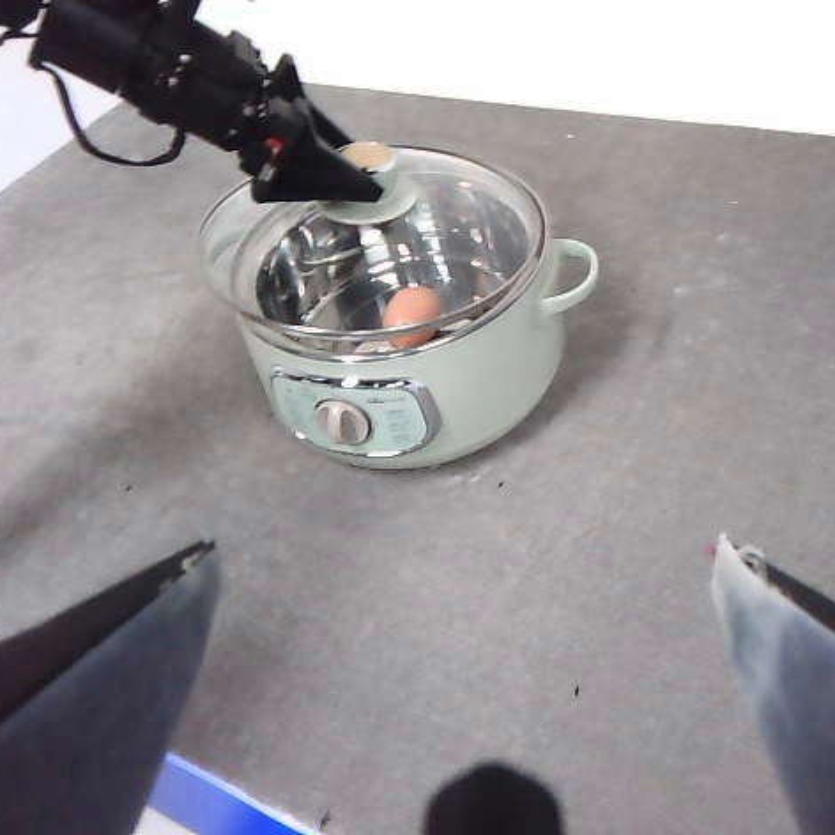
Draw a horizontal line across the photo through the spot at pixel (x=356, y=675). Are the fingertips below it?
no
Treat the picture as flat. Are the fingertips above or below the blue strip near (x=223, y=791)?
above
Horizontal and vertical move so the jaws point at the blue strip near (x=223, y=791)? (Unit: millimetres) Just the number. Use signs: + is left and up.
[151, -307]
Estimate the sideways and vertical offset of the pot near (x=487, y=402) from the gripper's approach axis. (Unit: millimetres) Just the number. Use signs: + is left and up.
[-4, -123]
